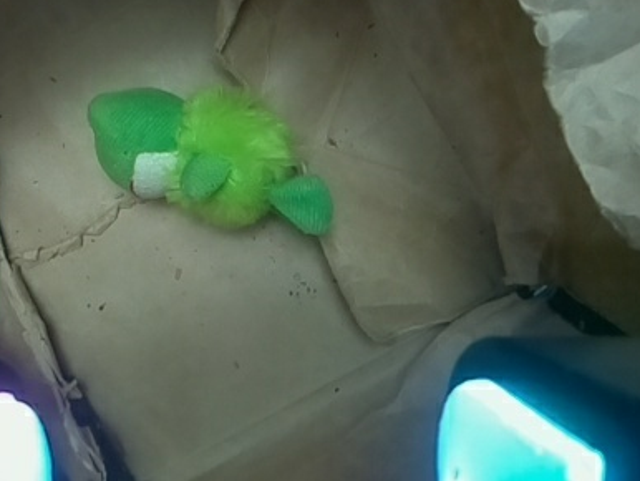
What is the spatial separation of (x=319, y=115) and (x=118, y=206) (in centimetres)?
7.7

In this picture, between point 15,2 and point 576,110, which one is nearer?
point 576,110

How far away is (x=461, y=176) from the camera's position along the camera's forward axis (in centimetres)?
19.9

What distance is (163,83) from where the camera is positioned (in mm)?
178

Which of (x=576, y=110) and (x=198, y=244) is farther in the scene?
(x=198, y=244)

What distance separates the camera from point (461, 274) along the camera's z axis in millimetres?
198

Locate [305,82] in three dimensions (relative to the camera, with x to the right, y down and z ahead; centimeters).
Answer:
(-0.4, -5.3, 18.3)

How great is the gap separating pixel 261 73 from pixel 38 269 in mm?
105

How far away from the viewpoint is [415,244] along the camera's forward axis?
19.6 centimetres

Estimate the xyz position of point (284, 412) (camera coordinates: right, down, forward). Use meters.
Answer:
(-0.012, 0.061, 0.199)

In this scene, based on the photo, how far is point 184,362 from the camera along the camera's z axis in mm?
194

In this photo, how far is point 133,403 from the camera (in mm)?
193

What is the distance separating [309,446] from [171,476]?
5.1 cm

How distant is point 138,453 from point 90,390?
0.029m

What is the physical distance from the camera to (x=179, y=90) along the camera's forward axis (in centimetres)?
17.9

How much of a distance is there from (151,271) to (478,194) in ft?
0.385

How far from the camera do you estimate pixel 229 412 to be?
0.197 metres

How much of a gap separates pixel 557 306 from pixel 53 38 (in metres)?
0.182

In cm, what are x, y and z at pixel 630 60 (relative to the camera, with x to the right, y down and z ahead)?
(4.8, -2.7, 8.7)

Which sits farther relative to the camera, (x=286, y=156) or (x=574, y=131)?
(x=286, y=156)

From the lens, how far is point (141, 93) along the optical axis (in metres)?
0.156
